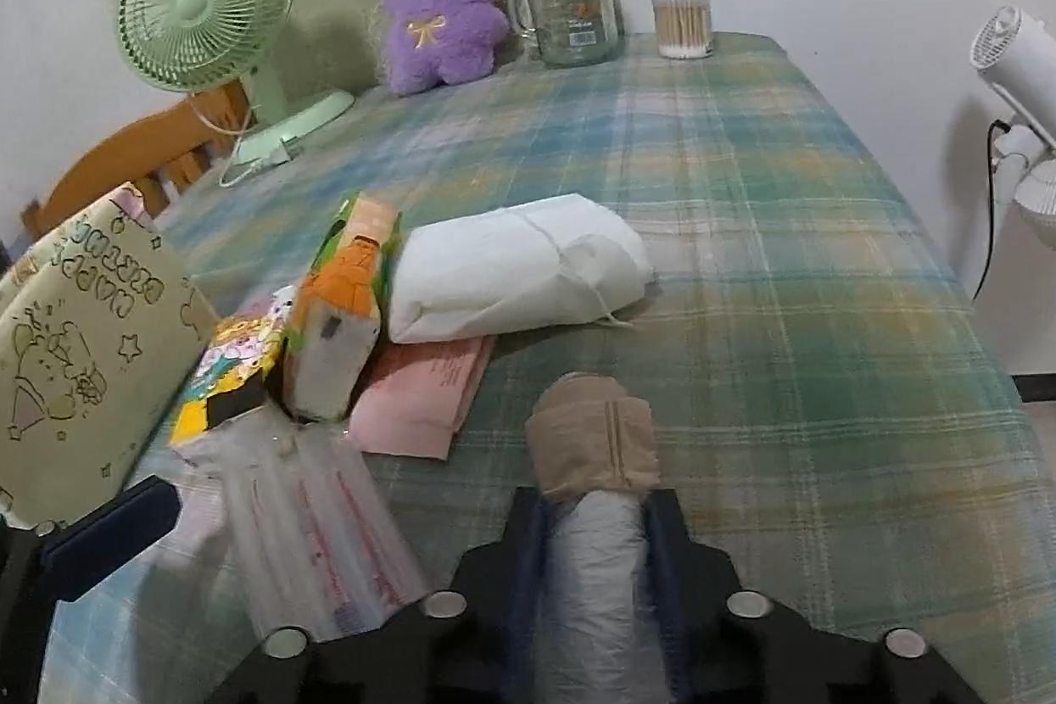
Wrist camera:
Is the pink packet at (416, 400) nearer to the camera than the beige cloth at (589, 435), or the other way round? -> The beige cloth is the nearer one.
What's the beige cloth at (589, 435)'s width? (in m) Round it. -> Roughly 0.03 metres.
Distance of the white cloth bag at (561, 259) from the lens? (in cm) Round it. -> Close to 16 centimetres.
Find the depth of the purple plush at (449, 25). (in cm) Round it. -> Estimated at 43 centimetres.
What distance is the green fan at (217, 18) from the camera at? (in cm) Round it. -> I'd estimate 32 centimetres.
